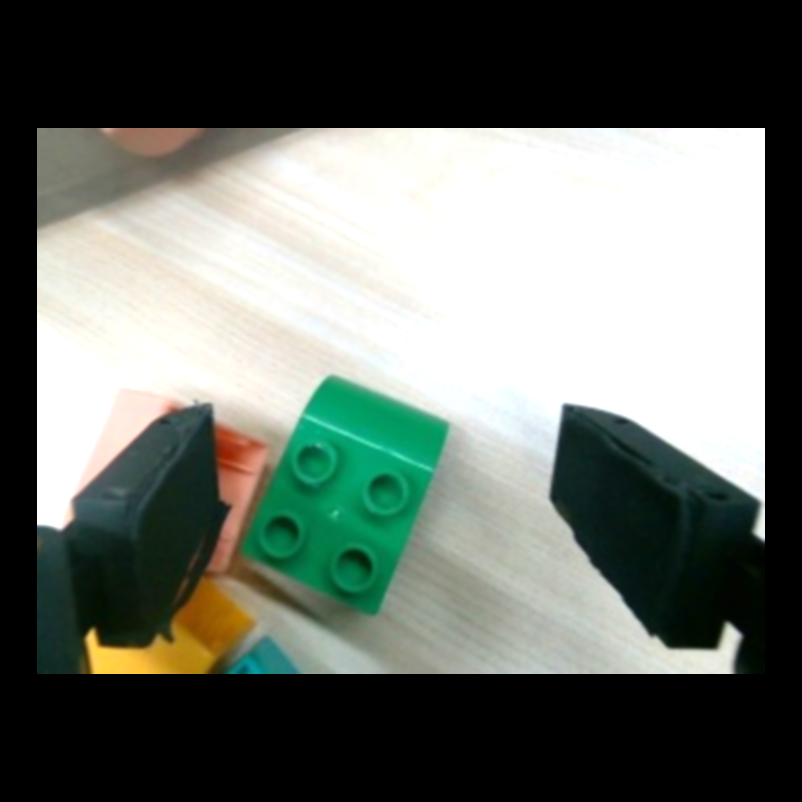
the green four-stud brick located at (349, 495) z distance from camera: 105 millimetres
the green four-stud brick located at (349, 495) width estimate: 31 millimetres
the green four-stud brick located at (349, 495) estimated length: 45 millimetres
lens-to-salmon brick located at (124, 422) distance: 99 millimetres
